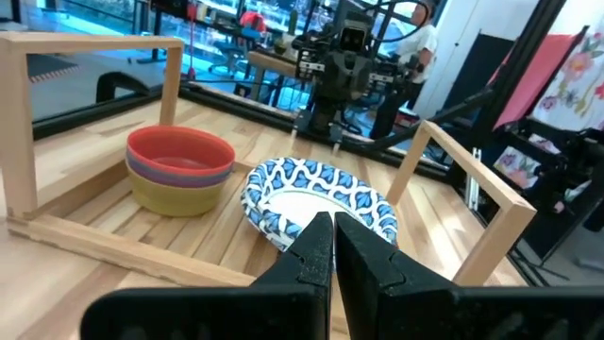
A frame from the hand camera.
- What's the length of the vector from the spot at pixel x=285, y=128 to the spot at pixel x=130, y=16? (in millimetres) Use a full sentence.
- The straight-line distance between the spot at pixel x=285, y=128 and the spot at pixel x=130, y=16 is 4949 millimetres.
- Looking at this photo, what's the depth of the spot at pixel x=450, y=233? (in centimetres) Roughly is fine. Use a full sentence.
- The distance between the lens and the spot at pixel x=450, y=233 is 54 centimetres.
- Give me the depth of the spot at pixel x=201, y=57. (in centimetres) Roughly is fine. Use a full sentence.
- The distance between the lens and the spot at pixel x=201, y=57 is 469 centimetres.
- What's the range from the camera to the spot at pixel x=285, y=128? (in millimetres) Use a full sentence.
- From the viewpoint of this photo, the spot at pixel x=285, y=128 is 763 millimetres away.
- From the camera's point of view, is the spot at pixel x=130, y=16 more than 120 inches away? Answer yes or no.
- yes
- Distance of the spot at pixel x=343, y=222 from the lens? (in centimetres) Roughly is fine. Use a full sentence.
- From the viewpoint of this photo, the spot at pixel x=343, y=222 is 9 centimetres away.
